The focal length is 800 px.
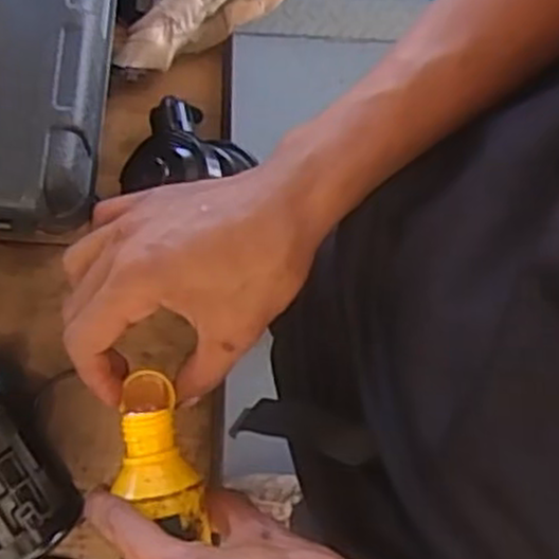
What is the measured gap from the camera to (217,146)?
52.1 centimetres

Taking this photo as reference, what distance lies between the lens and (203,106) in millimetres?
586

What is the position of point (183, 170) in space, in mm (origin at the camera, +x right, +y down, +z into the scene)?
(-60, -68, 489)

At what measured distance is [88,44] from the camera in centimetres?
44.0

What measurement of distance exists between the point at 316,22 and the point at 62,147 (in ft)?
3.617

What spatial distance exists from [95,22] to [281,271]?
18.7 cm

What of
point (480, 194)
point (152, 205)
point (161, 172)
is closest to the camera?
point (480, 194)

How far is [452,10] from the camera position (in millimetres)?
385

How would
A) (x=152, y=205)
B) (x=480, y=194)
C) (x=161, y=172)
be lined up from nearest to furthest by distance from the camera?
1. (x=480, y=194)
2. (x=152, y=205)
3. (x=161, y=172)

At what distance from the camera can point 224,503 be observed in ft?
1.404

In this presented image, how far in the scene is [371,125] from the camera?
0.385m

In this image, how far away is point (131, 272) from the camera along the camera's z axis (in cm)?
37.9

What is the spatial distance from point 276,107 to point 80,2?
95.7 centimetres

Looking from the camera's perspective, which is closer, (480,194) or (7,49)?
(480,194)

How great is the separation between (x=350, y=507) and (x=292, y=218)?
0.528ft

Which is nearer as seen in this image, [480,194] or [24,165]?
[480,194]

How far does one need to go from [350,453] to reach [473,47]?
0.211 metres

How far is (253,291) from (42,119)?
0.499 feet

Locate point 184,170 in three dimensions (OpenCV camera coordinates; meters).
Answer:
(-0.059, -0.068, 0.490)

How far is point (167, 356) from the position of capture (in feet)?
1.831

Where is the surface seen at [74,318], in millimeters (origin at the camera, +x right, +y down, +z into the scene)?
(-103, 19, 397)

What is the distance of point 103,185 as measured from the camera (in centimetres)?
56.1

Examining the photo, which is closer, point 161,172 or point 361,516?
point 361,516
